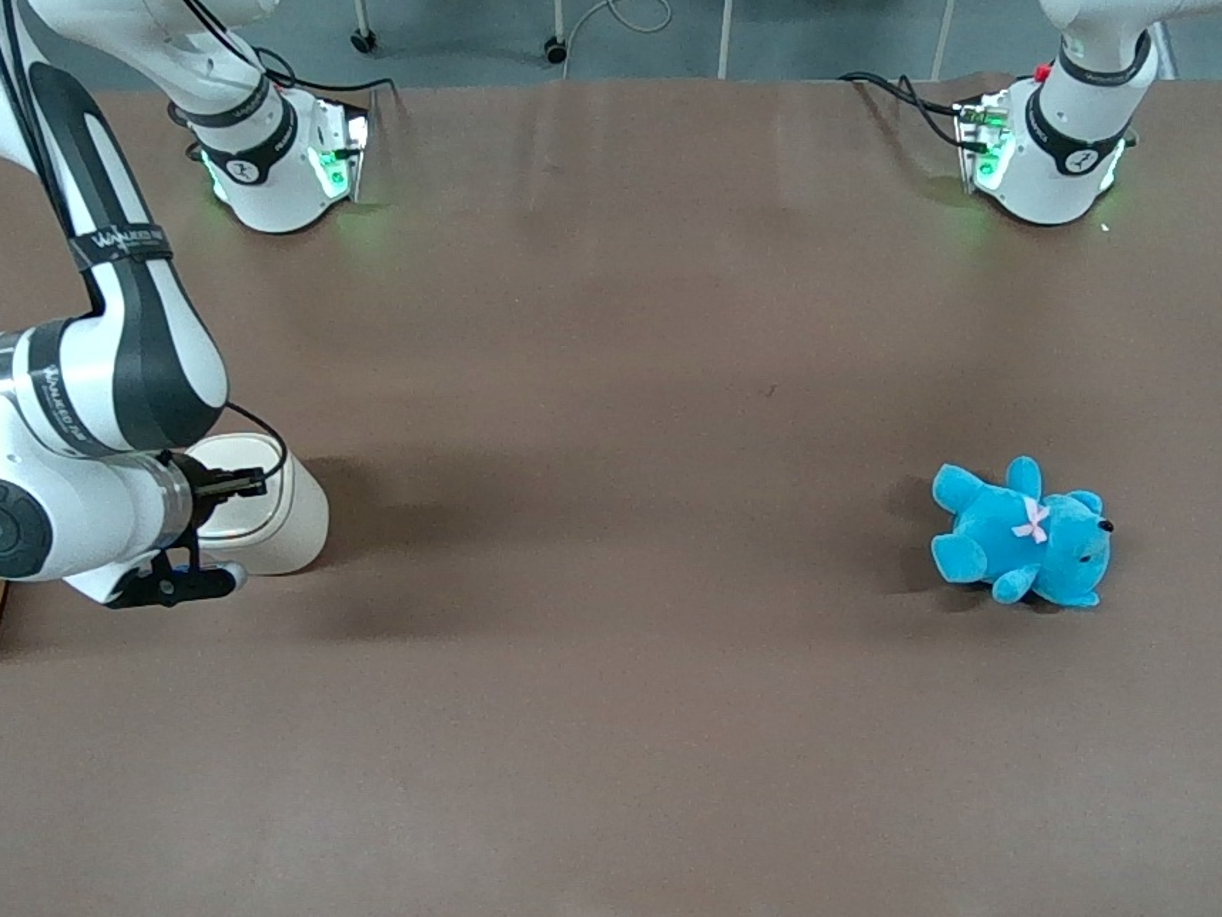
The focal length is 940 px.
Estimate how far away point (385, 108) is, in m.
1.357
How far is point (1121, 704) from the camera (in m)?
1.049
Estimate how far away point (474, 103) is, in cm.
136.8
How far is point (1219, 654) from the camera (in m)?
1.068
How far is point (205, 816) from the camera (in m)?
1.025
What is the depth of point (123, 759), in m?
1.051
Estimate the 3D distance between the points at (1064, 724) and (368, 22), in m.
2.395
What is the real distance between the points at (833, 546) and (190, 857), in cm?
79.5
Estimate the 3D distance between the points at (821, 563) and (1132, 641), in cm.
36.3
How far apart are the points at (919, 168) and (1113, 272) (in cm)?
29.7
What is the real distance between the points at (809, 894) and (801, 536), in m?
0.397
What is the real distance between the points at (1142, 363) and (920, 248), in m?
0.320
